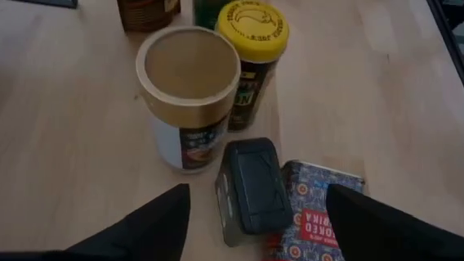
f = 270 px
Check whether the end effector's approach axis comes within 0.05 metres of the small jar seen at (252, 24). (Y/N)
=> N
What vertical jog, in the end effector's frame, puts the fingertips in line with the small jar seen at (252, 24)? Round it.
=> up 0.07 metres
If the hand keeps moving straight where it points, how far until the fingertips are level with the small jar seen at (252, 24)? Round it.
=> 0.09 metres
